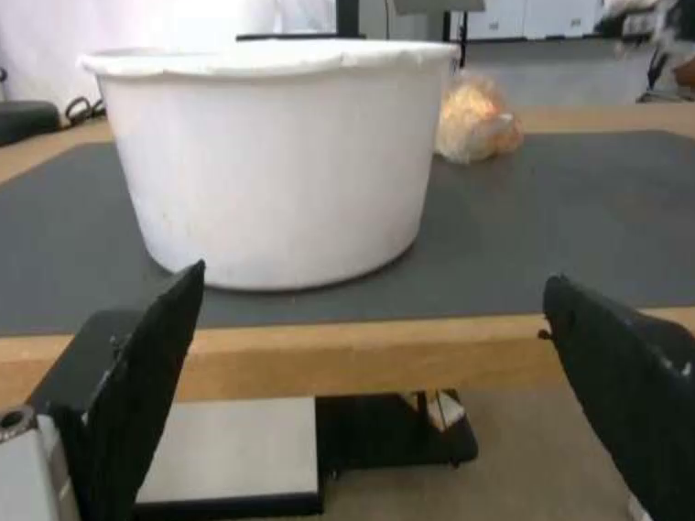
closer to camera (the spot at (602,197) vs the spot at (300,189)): The spot at (300,189)
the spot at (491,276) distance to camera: 27.0cm
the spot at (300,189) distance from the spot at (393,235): 6.9cm
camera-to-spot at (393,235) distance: 26.6cm
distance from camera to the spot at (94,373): 8.2cm
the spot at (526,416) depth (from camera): 139.4cm
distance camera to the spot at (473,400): 145.5cm
